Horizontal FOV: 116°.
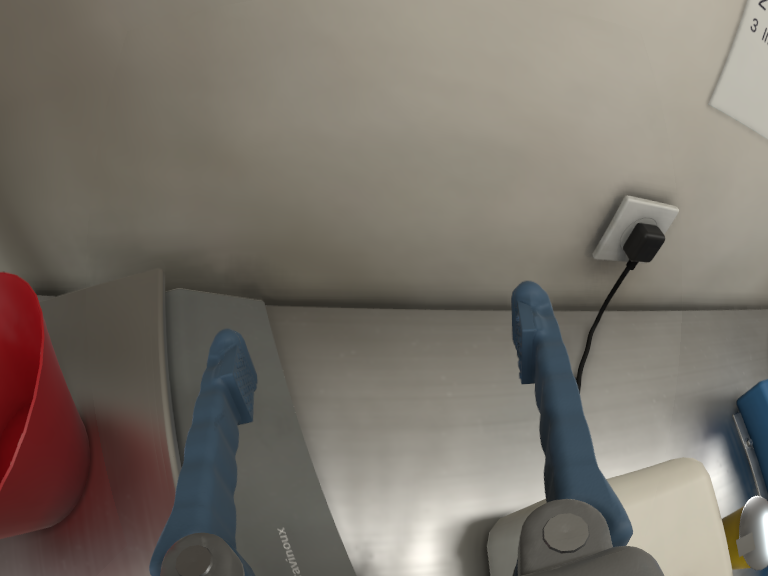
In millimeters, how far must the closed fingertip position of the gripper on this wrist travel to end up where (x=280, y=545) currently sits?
161

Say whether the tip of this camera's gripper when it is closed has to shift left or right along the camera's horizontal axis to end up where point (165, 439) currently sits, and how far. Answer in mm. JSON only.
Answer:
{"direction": "left", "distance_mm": 136}

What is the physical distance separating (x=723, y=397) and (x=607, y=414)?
0.235 m

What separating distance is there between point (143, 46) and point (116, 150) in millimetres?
101

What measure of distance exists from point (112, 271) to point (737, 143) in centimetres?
72.9

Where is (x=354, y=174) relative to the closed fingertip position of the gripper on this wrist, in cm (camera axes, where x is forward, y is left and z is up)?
(13.1, 2.2, 11.7)

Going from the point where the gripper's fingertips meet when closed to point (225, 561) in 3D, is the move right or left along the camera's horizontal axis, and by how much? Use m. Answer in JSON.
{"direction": "left", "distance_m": 0.030}

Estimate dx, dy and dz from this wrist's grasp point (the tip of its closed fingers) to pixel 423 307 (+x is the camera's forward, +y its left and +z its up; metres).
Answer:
(0.270, -0.049, -0.001)

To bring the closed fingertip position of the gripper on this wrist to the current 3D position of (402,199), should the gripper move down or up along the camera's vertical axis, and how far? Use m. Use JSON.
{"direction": "up", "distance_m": 0.100}

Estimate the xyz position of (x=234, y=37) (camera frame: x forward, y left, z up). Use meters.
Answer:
(0.210, 0.104, 0.174)

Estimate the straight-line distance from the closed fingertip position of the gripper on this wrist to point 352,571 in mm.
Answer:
179

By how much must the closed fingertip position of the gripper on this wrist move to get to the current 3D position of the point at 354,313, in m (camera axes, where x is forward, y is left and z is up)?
(0.241, 0.030, -0.006)

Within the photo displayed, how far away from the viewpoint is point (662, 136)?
0.272m

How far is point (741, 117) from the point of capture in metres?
0.240

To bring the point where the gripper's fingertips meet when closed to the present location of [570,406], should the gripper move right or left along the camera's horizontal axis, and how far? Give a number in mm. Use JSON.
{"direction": "right", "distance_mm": 54}

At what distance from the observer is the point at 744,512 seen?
0.711 ft

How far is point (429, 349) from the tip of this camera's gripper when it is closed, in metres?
0.228

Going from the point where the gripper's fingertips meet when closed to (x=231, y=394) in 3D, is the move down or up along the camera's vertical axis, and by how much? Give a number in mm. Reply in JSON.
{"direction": "down", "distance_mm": 20}

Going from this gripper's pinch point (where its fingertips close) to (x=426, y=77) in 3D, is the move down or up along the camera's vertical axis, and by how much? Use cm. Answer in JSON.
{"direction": "up", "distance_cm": 17.5}

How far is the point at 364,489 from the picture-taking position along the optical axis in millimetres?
291
